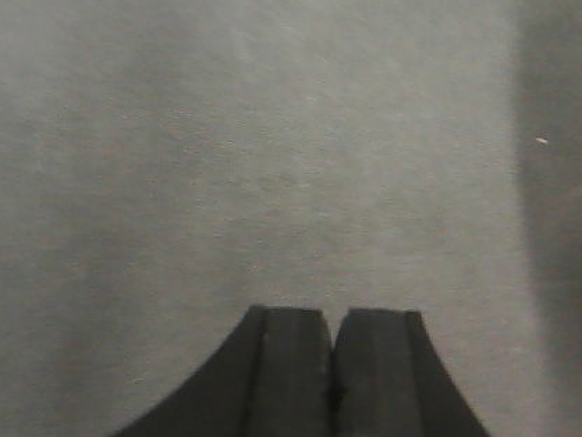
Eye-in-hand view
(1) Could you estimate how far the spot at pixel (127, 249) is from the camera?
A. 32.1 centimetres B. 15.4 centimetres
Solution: A.
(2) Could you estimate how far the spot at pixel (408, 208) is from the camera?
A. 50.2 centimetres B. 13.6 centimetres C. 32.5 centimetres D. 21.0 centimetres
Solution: C.
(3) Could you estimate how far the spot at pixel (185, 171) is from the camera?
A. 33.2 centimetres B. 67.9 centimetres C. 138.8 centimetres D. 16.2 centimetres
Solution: A.
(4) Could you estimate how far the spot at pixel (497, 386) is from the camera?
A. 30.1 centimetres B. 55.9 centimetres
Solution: A.
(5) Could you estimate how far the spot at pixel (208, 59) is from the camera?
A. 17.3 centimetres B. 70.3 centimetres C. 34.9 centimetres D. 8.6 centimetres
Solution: C.
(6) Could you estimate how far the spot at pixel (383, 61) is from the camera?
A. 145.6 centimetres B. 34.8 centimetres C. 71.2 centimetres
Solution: B.
